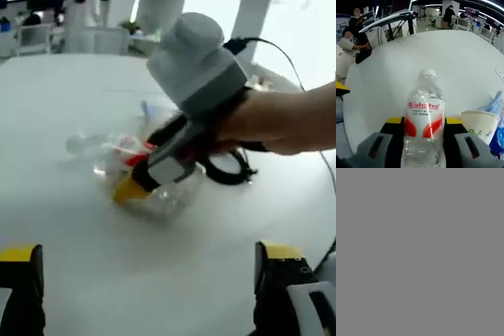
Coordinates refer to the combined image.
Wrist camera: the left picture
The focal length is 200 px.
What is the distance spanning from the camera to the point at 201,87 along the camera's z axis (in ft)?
0.469

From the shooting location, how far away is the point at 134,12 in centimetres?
438.6

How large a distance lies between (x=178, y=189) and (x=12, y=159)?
0.243 m

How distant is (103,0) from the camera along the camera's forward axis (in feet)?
12.436

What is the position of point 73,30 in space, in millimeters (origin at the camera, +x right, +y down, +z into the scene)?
(-605, -932, 996)

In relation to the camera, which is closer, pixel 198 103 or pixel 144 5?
pixel 198 103

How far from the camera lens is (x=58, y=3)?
6.223 feet

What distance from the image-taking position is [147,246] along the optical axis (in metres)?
0.195

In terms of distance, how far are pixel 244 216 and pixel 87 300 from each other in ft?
0.737

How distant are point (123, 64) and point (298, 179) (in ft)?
2.647

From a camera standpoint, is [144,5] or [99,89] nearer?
[99,89]

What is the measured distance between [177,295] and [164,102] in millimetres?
456

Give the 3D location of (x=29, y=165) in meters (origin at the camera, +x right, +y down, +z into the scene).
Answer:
(-0.188, -0.002, 0.225)

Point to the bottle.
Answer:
(132, 161)

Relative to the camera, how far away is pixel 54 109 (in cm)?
35.5

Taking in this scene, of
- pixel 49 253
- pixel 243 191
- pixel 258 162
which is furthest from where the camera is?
pixel 258 162

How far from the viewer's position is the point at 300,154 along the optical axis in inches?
20.98

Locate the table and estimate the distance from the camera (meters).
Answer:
(10,147), 0.239 meters

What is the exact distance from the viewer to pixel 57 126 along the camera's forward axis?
1.022ft
